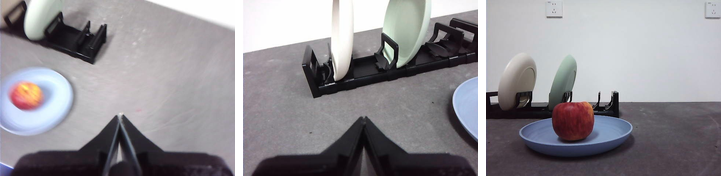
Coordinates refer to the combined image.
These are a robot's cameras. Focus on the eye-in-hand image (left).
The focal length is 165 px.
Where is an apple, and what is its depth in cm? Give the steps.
Location: (25, 95)
Edges: (26, 81), (26, 110)
Size in the image = 110 - 81 = 29 px
Real size: about 7.2 cm
Depth = focal length * real size / size in the image = 165 * 7.2 / 29 = 41.0 cm
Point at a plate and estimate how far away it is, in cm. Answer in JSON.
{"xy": [51, 106], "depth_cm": 47.4}
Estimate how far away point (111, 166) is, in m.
0.09
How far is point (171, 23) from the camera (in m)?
0.72
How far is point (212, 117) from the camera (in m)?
0.52
